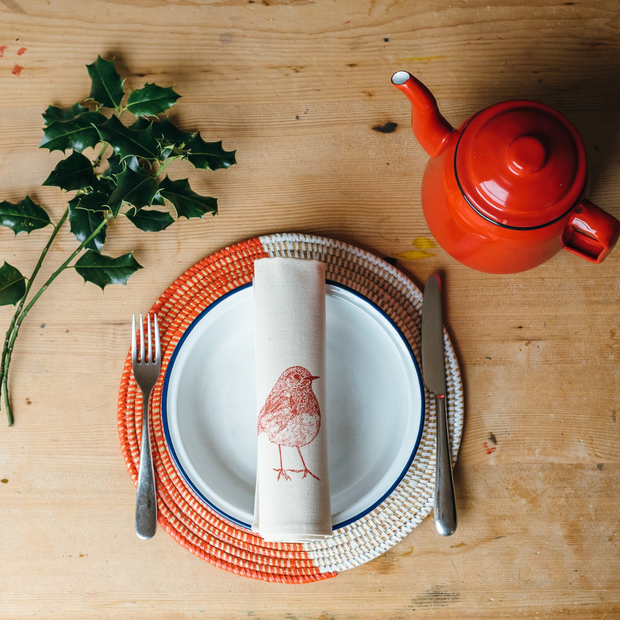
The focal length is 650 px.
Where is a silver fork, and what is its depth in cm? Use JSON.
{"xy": [146, 462], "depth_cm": 58.7}
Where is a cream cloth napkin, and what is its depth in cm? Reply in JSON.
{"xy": [291, 402], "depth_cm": 53.2}
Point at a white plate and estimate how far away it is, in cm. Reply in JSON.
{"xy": [349, 414], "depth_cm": 60.5}
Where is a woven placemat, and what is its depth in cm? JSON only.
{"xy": [230, 534], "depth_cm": 59.5}
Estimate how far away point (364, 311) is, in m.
0.58
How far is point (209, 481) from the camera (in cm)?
58.0
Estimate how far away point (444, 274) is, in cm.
62.0
